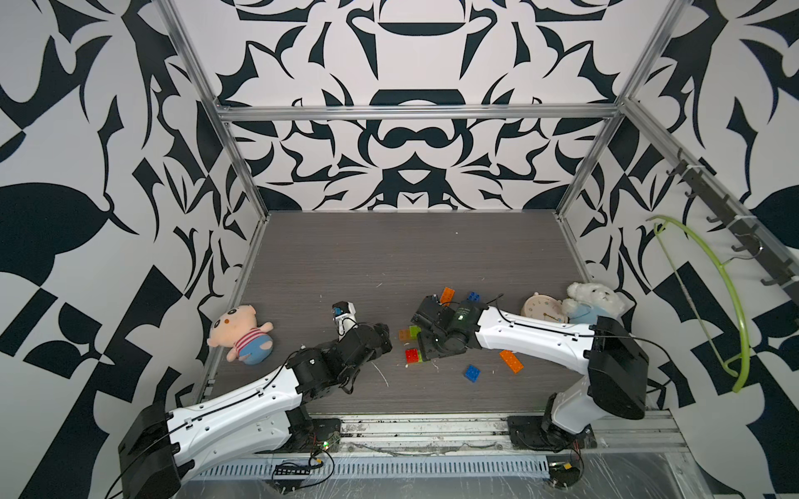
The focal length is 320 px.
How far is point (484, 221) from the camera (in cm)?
123.3
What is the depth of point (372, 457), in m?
0.72
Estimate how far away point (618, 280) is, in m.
0.97
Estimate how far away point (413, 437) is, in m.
0.76
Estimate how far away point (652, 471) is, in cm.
71.1
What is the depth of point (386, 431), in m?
0.76
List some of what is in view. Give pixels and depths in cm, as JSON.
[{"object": "pink pig plush toy", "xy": [251, 342], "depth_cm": 82.7}, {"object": "blue lego brick", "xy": [472, 374], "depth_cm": 82.9}, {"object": "white cable duct strip", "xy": [519, 463], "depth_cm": 72.2}]
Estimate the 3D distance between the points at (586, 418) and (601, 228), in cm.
70.0
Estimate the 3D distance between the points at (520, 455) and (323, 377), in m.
0.51
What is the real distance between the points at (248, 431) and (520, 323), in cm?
51.9
